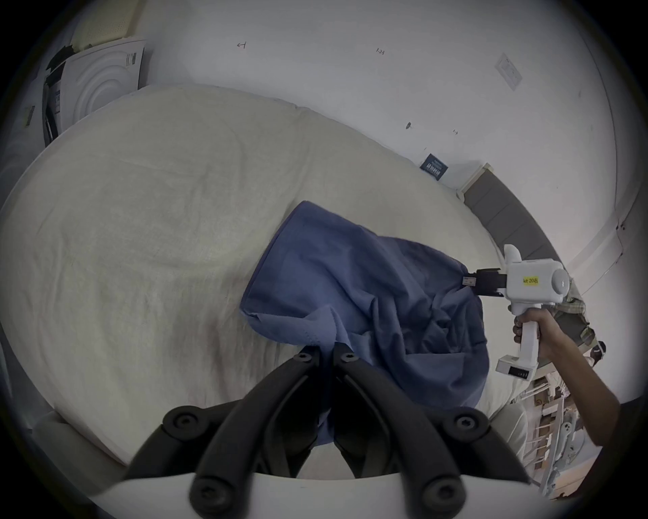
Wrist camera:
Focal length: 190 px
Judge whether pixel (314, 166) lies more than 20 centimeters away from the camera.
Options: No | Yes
Yes
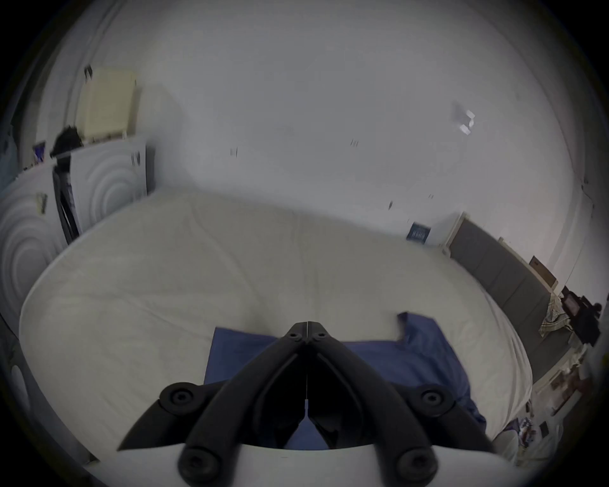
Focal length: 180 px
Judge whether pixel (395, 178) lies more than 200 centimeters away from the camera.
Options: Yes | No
No
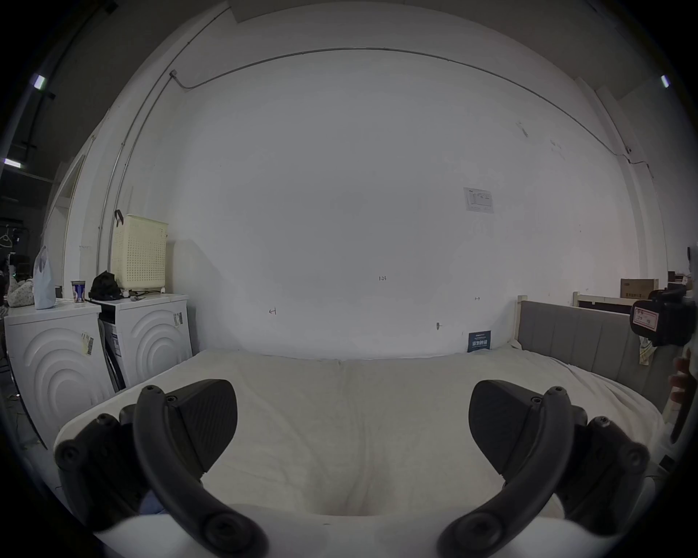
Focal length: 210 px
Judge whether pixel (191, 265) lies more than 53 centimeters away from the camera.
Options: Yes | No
Yes
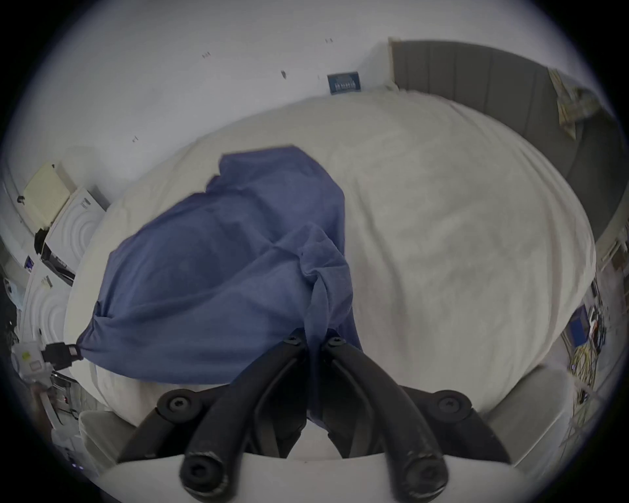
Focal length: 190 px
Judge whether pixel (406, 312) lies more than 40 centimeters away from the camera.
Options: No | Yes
No
